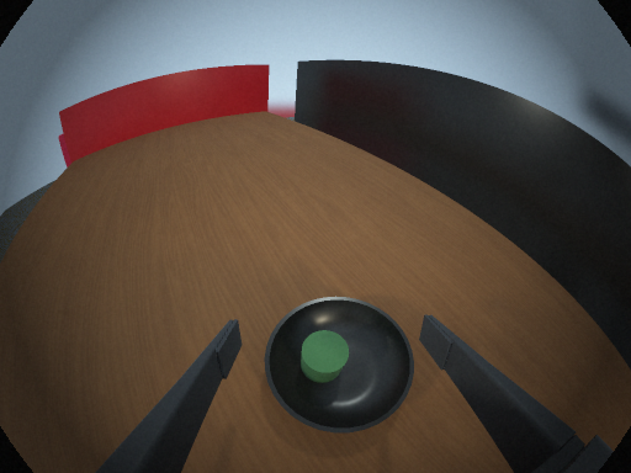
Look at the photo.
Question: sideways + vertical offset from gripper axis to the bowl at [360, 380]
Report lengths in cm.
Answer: Just 2.2 centimeters right and 5.6 centimeters down.

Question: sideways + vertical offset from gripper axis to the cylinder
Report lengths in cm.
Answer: Just 0.4 centimeters left and 2.7 centimeters down.

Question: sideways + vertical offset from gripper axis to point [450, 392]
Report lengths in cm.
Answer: Just 9.4 centimeters right and 7.4 centimeters down.

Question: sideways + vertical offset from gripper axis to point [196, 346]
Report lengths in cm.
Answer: Just 9.9 centimeters left and 4.3 centimeters down.

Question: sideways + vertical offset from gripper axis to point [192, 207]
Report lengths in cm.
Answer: Just 17.5 centimeters left and 5.8 centimeters up.

